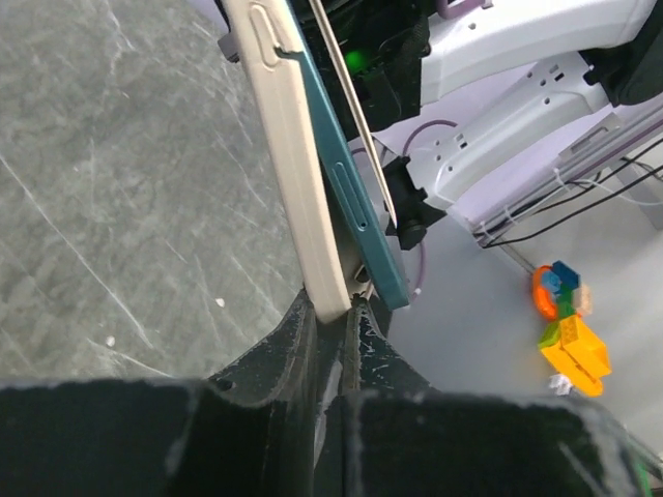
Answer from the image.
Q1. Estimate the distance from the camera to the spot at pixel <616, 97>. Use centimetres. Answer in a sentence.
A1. The camera is 37.2 cm from the spot at pixel <616, 97>.

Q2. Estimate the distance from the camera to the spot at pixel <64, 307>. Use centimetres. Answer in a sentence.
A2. The camera is 35.8 cm from the spot at pixel <64, 307>.

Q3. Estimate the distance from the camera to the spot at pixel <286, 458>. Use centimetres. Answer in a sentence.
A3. The camera is 6.6 cm from the spot at pixel <286, 458>.

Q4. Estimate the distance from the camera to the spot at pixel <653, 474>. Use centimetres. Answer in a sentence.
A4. The camera is 79.1 cm from the spot at pixel <653, 474>.

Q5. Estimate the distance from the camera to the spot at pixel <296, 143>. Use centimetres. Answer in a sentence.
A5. The camera is 11.2 cm from the spot at pixel <296, 143>.

